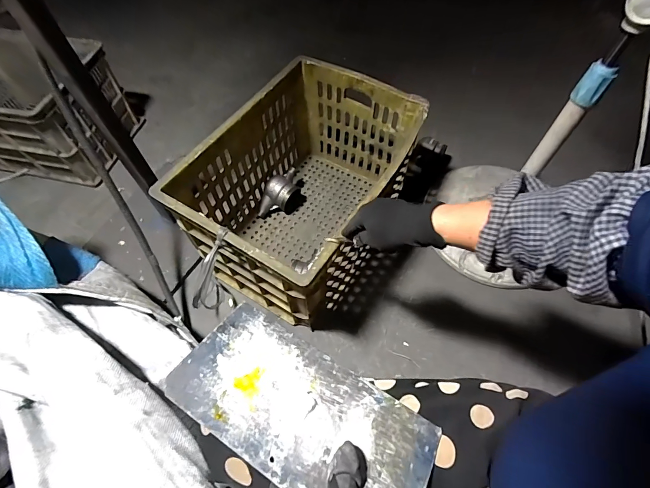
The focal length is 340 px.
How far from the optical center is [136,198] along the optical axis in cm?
97.8

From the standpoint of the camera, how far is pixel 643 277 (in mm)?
248

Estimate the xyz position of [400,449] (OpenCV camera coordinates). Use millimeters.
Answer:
(67, 183, 305)

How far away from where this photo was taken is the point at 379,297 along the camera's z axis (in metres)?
0.850

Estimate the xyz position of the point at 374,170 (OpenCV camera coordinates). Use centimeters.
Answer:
(15.1, -22.5, 104.9)

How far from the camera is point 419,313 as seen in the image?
0.836 meters

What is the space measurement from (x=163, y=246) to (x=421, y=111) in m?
0.715

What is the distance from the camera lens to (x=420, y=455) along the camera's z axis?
305 mm

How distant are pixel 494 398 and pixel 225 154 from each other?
0.665 metres

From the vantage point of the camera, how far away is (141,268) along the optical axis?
888 mm

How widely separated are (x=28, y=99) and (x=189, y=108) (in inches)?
21.47

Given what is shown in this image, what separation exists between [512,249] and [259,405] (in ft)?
0.978

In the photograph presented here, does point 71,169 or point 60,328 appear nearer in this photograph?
point 60,328

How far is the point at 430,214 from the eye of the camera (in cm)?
41.5

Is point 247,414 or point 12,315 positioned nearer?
point 247,414

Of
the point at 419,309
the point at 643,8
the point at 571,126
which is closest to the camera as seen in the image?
the point at 643,8

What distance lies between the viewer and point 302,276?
0.540 metres

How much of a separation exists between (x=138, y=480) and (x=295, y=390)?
8.93 inches

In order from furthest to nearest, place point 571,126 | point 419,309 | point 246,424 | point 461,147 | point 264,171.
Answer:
point 461,147 → point 264,171 → point 419,309 → point 571,126 → point 246,424

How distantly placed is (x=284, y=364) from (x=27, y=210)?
3.304ft

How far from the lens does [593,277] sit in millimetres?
293

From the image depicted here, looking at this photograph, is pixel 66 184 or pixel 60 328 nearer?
pixel 60 328

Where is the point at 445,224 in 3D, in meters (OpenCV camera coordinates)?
(0.142, -0.022, 0.401)
